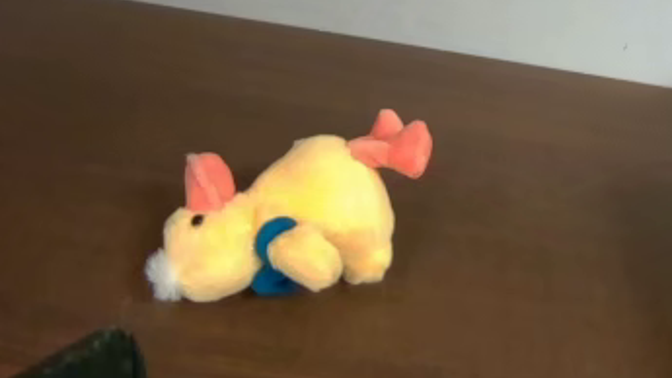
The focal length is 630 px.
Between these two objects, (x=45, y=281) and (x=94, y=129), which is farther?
(x=94, y=129)

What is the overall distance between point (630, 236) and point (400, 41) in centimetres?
30.9

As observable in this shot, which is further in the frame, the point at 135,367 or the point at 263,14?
the point at 263,14

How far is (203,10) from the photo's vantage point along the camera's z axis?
0.64 m

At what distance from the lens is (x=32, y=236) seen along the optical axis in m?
0.37

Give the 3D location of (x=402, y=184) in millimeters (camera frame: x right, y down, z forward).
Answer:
(45, -3, 421)

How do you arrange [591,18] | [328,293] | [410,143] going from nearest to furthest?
[328,293], [410,143], [591,18]

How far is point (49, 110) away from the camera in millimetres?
472

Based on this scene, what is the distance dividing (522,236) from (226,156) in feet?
0.66

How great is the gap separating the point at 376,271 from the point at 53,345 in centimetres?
14.8

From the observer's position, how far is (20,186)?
40.2 cm

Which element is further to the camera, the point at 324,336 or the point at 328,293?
the point at 328,293

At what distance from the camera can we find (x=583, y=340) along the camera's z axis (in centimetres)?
31.6

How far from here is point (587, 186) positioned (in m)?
0.43

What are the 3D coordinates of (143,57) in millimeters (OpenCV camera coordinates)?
(-156, -110, 549)

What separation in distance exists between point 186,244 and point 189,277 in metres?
0.02

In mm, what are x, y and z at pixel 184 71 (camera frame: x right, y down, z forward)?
(-120, -96, 533)

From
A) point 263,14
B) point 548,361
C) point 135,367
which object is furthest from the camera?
point 263,14

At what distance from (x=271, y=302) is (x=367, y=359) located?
5.8cm

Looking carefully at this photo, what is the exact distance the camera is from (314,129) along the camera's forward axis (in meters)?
0.47

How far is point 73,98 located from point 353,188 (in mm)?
267

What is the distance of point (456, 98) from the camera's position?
52.1 cm

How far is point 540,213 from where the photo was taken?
0.40m
